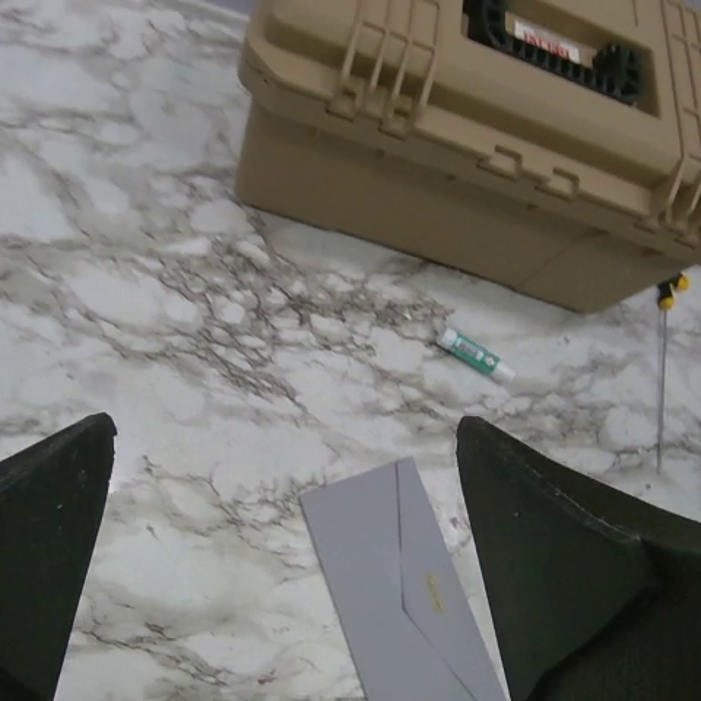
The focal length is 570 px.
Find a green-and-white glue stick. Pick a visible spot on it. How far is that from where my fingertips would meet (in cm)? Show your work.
Where the fingertips would meet: pixel (285, 430), depth ≈ 14.9 cm
Green-and-white glue stick: pixel (460, 346), depth ≈ 55.7 cm
Forward = object depth − fingertip depth = 55.7 − 14.9 = 40.8 cm
Right of the fingertips ≈ 15.2 cm
Down from the fingertips ≈ -2.9 cm
Total distance = √(forward² + right² + down²) = √(40.8² + 15.2² + (-2.9)²) = 43.6 cm
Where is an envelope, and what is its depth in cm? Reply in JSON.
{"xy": [396, 590], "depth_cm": 46.2}
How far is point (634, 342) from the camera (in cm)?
63.6
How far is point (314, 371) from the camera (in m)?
0.512
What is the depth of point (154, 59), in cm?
58.5
